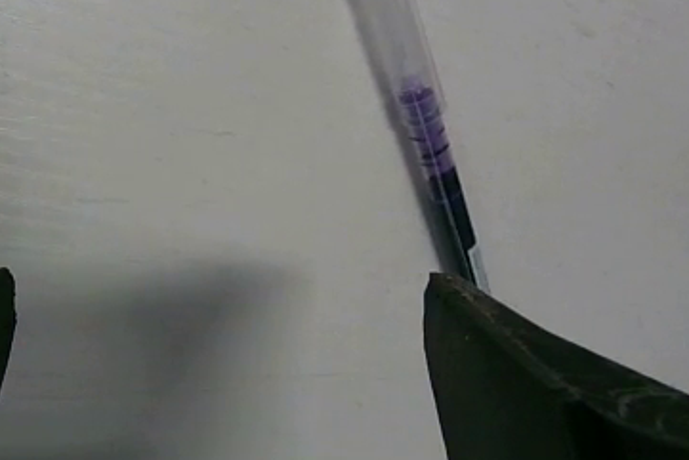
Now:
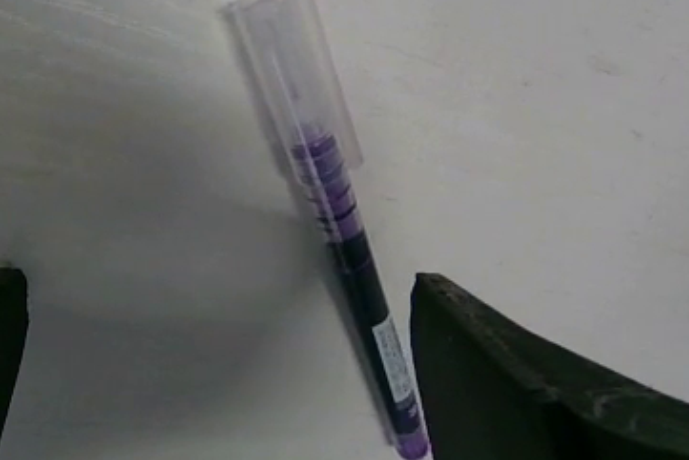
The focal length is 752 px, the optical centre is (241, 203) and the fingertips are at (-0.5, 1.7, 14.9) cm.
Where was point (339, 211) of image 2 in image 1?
[437, 147]
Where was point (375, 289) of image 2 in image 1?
[464, 217]
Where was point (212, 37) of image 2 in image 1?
[341, 16]
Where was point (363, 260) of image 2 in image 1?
[455, 191]
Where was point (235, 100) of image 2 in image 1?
[360, 63]
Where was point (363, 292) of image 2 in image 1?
[457, 220]
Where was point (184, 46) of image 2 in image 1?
[321, 26]
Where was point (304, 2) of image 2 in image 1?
out of view
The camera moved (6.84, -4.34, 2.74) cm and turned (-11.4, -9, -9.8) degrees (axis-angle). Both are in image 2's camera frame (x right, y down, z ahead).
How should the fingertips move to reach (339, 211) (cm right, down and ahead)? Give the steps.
Same point in image 1: (437, 147)
Lens distortion: small
With the camera's turn undone = (437, 147) rotated by (11.4, 9, 9.8) degrees = (599, 34)
Disparity in x = 599 − 339 = 260 px
Pixels from centre = 599 − 241 = 358 px
Depth = (focal length × move right − pixels from centre × move ahead) / disparity = (752 × 6.84 − 358 × 2.74) / 260 = (5143.68 − 980.92) / 260 = 4162.76 / 260 = 16.0 cm
Right of the camera = (x − centre x) × depth / focal length = (339 − 241) × 16.0 / 752 = 2.1 cm
Down from the camera = (y − centre y) × depth / focal length = (211 − 203) × 16.0 / 752 = 0.2 cm
Offset = (right, down, depth) − fingertips = (2.1, 0.2, 16.0) − (-0.5, 1.7, 14.9) = (2.6, -1.5, 1.1) cm
Between the fingers? no
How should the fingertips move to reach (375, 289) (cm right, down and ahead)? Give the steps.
Same point in image 1: (464, 217)
Lens distortion: small
With the camera's turn undone = (464, 217) rotated by (11.4, 9, 9.8) degrees = (610, 114)
Disparity in x = 610 − 375 = 235 px
Pixels from centre = 610 − 241 = 369 px
Depth = (focal length × move right − pixels from centre × move ahead) / disparity = (752 × 6.84 − 369 × 2.74) / 235 = (5143.68 − 1011.06) / 235 = 4132.62 / 235 = 17.6 cm
Right of the camera = (x − centre x) × depth / focal length = (375 − 241) × 17.6 / 752 = 3.1 cm
Down from the camera = (y − centre y) × depth / focal length = (289 − 203) × 17.6 / 752 = 2.0 cm
Offset = (right, down, depth) − fingertips = (3.1, 2.0, 17.6) − (-0.5, 1.7, 14.9) = (3.6, 0.3, 2.7) cm
Between the fingers? no
